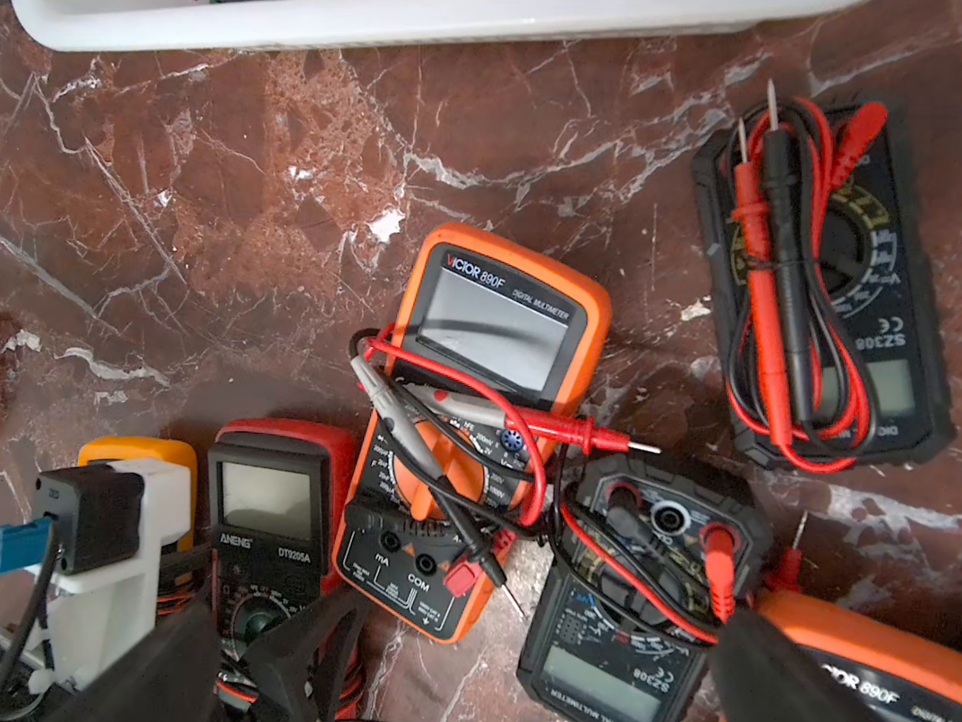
Question: Is the orange multimeter at (502, 315) less than 6 centimetres from where the fingers end?
A) Yes B) No
Answer: B

